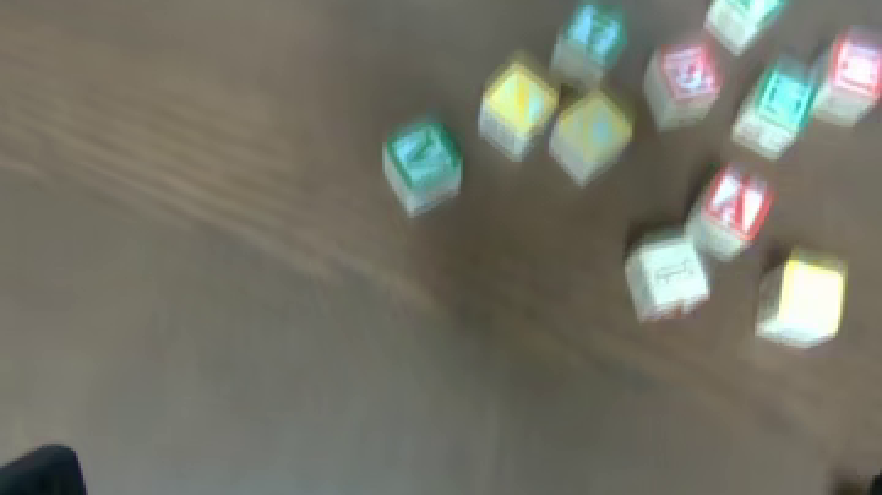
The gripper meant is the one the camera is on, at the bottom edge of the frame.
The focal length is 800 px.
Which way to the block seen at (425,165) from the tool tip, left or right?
Left.
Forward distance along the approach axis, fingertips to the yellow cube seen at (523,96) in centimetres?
32.7 cm.
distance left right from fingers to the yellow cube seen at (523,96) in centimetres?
2.6 cm right.
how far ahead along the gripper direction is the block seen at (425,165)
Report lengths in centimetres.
29.5 cm.
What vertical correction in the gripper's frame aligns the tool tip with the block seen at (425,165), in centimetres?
8.2 cm down.
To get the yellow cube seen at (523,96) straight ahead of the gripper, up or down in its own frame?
Down.
